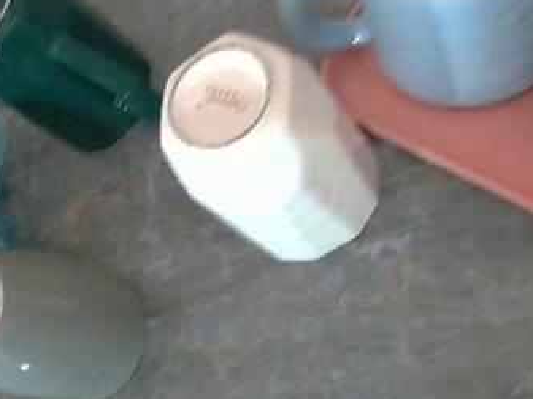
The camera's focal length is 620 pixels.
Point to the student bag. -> not in this picture
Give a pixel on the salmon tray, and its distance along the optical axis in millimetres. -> (479, 154), 301mm
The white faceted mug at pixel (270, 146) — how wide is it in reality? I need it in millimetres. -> 73
